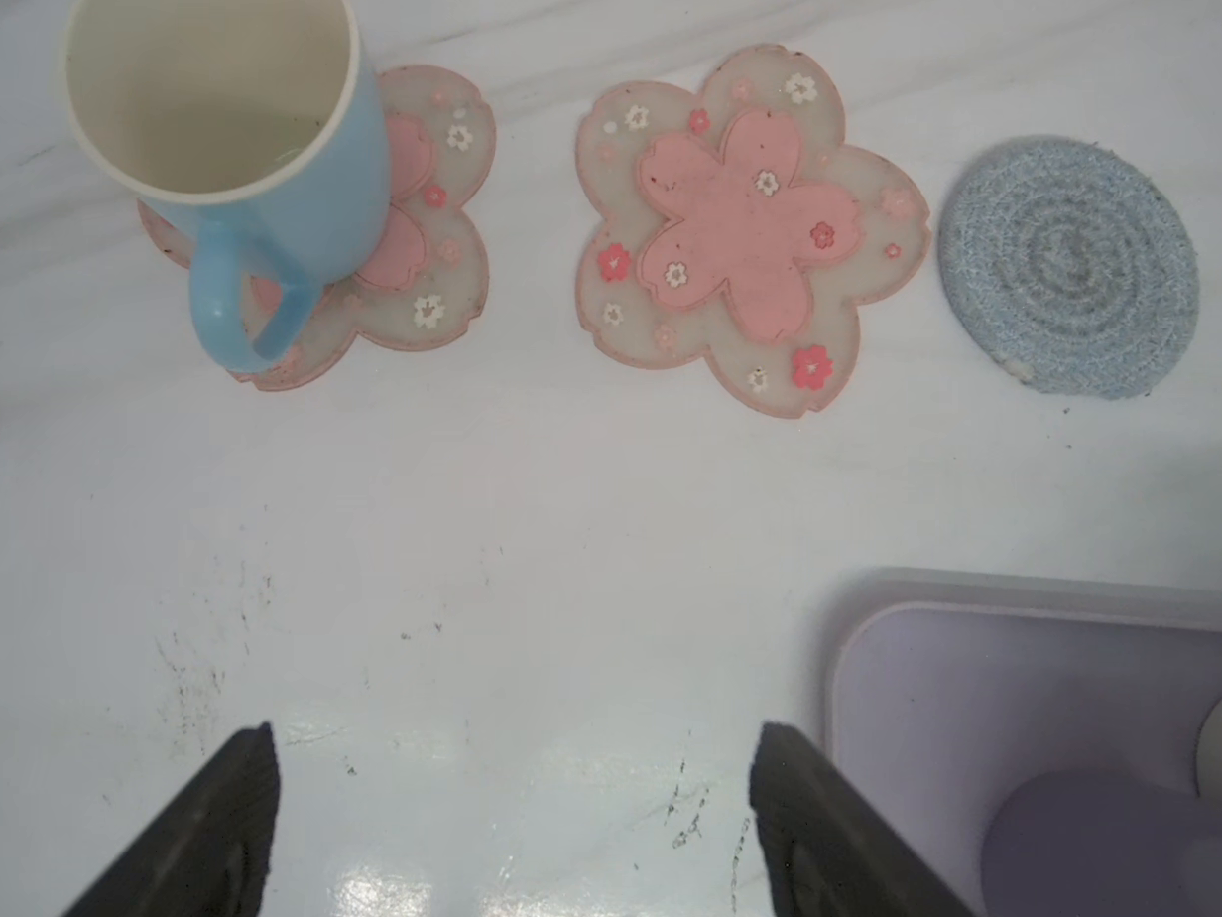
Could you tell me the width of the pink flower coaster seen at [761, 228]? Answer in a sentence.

The width of the pink flower coaster seen at [761, 228] is 15 cm.

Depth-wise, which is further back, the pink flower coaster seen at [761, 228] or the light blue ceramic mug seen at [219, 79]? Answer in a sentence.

In this photo, of the pink flower coaster seen at [761, 228] and the light blue ceramic mug seen at [219, 79], the more distant one is the pink flower coaster.

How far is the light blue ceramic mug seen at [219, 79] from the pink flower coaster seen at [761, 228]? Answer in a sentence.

Going straight from the light blue ceramic mug seen at [219, 79] to the pink flower coaster seen at [761, 228] covers 22 cm.

